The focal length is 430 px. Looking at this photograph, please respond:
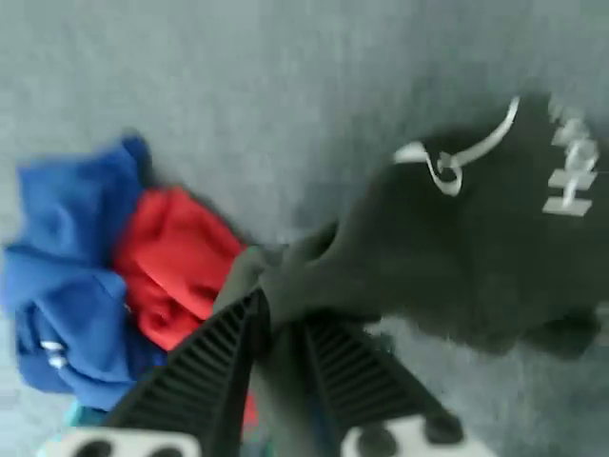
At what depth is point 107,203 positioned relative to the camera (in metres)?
0.263

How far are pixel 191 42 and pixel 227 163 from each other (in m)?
0.093

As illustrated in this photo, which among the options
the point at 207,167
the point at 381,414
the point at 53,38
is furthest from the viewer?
the point at 53,38

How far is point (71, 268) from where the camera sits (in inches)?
8.84

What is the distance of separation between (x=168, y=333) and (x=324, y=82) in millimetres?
184

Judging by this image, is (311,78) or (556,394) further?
(311,78)

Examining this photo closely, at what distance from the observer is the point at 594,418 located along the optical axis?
244mm

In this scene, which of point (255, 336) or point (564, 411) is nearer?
point (255, 336)

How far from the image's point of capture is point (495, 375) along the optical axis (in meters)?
0.256

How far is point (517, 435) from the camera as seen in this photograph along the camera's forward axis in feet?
0.827

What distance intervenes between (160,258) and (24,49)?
9.28 inches

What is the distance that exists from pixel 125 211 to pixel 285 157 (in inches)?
4.27

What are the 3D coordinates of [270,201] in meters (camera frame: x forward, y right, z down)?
(0.288, -0.022, -0.019)

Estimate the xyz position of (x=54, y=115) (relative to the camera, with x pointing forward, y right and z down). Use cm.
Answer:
(33.1, -19.0, -8.7)

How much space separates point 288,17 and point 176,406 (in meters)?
0.276

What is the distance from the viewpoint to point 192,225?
27.4 centimetres

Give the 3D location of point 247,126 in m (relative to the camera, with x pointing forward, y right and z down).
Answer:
(0.295, -0.038, -0.071)

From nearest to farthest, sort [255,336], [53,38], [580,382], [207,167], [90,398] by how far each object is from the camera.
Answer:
1. [255,336]
2. [90,398]
3. [580,382]
4. [207,167]
5. [53,38]

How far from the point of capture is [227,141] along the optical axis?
0.298m

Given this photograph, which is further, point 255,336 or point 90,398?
point 90,398

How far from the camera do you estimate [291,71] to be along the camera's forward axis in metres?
0.291

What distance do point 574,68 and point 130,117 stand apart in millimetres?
293

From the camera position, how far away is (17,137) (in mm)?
338
